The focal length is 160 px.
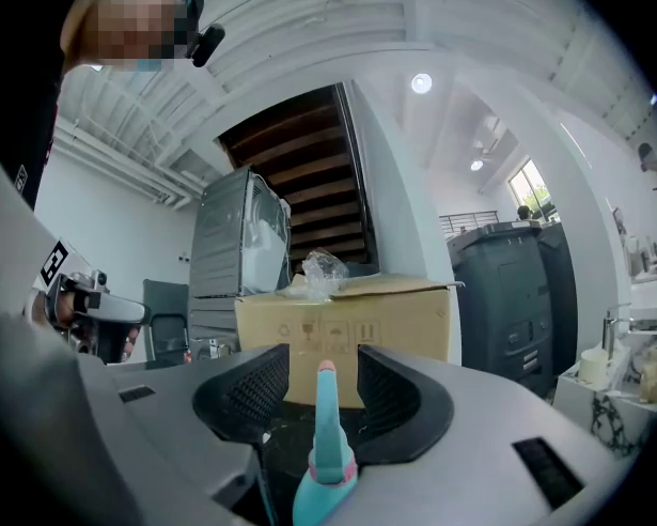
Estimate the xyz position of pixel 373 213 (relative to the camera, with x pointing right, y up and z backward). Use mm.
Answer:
(599, 663, -2063)

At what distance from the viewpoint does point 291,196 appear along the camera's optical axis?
5.987 ft

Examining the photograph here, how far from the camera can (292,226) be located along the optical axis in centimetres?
207.0

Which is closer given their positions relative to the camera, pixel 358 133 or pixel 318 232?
pixel 358 133

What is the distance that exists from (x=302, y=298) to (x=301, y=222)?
1.705 meters

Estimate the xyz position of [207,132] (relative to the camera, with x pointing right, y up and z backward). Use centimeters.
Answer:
(-113.7, 123.9, -105.4)

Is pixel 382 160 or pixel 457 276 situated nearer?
pixel 457 276

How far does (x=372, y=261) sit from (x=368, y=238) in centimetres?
37.2

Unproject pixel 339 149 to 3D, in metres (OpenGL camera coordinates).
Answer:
(0.111, 1.172, -1.461)

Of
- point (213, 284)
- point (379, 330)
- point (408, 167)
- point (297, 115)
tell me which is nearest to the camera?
point (379, 330)

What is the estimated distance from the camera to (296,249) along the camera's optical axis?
2392mm

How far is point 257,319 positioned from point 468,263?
0.842 metres

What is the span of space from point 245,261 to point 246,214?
28.2cm

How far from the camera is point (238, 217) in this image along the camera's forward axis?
827mm

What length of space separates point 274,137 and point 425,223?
5.410 feet

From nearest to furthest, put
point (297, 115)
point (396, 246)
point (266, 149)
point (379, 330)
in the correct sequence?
point (379, 330) < point (396, 246) < point (297, 115) < point (266, 149)

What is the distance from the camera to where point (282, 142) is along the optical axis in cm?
142.7

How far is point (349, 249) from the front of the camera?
2270mm

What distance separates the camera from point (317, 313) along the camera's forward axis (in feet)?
1.068

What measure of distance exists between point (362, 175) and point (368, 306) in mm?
1903

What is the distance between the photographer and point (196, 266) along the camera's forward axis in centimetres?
85.6

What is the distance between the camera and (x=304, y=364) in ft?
1.076

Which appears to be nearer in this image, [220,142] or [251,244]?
[251,244]
